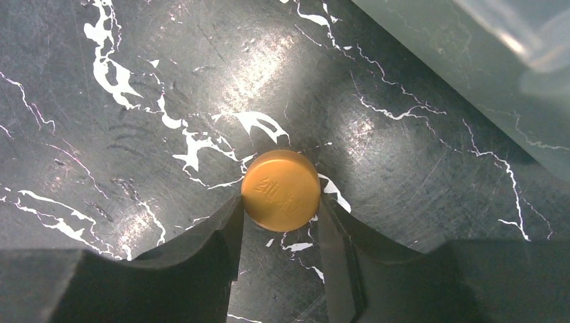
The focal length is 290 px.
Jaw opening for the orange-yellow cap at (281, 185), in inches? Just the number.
1.5
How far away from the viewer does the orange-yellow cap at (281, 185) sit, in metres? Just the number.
0.138
